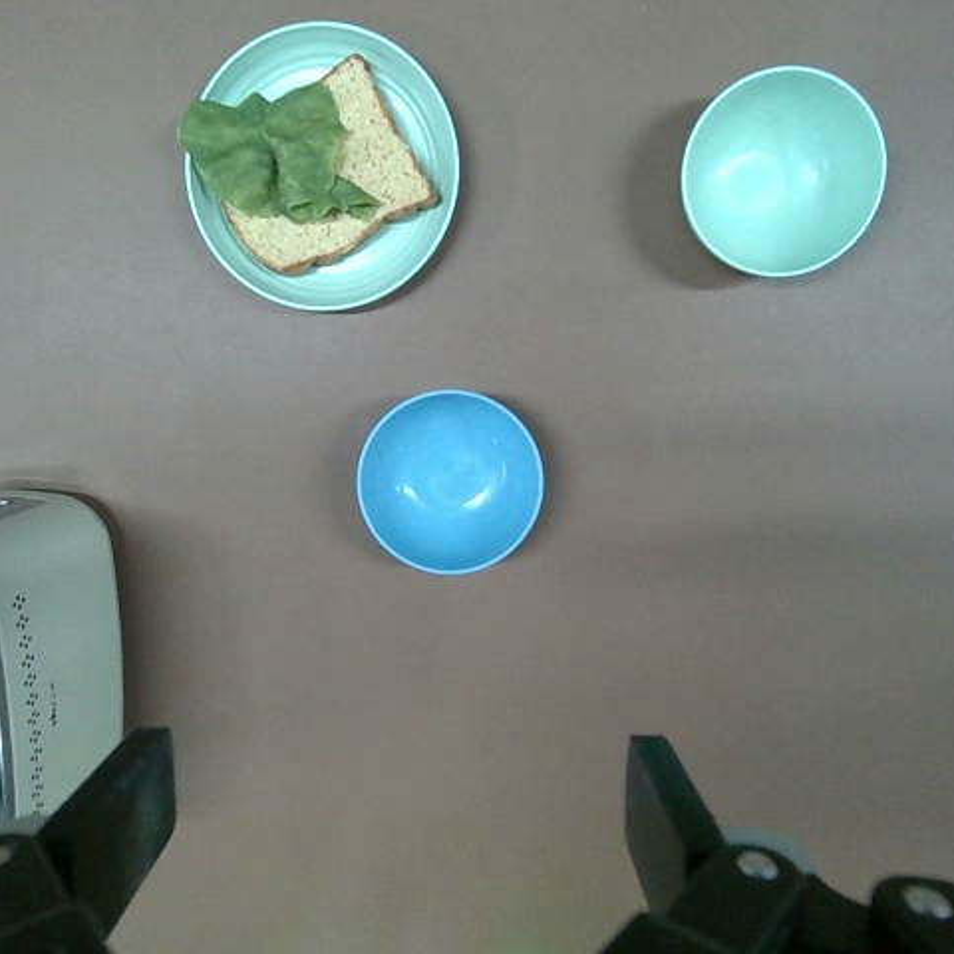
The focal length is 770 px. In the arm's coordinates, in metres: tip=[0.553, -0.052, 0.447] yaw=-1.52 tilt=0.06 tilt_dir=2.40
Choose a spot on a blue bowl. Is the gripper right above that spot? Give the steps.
Blue bowl: pixel (450, 481)
Going straight down, the gripper lands at: (461, 491)
Offset right in the picture ~ -0.009 m
Offset up in the picture ~ 0.007 m
Picture right, in the arm's axes = (cos(yaw), sin(yaw)) = (cos(-1.52), sin(-1.52)) = (0.051, -0.999)
Picture up, in the arm's axes = (-sin(yaw), cos(yaw)) = (0.999, 0.051)
Move = offset right * picture right + offset up * picture up = -0.009 * (0.051, -0.999) + 0.007 * (0.999, 0.051) = (0.007, 0.009) m
Target = tip + move = (0.553, -0.052) + (0.007, 0.009) = (0.560, -0.043) m
Distance to move = sqrt(0.007**2 + 0.009**2) = 0.011 m
Lined up (within 0.02 m)? 0.011 < 0.02, so yes
